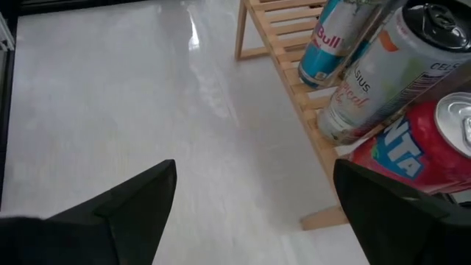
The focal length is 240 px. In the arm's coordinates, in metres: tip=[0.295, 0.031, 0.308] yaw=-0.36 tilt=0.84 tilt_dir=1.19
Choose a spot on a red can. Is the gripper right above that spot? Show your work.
Red can: at (417, 152)
Where the gripper would land: (236, 234)
Offset right in the picture ~ 0.125 m
Offset up in the picture ~ 0.035 m
Picture right, in the arm's axes = (cos(yaw), sin(yaw)) = (cos(-0.36), sin(-0.36)) = (0.936, -0.352)
Picture up, in the arm's axes = (-sin(yaw), cos(yaw)) = (0.352, 0.936)
Move = offset right * picture right + offset up * picture up = 0.125 * (0.936, -0.352) + 0.035 * (0.352, 0.936) = (0.129, -0.011) m
Target = tip + move = (0.295, 0.031) + (0.129, -0.011) = (0.424, 0.020) m
Length of the move = sqrt(0.129**2 + (-0.011)**2) = 0.129 m
Lined up (within 0.02 m)? 0.129 >= 0.02, so no
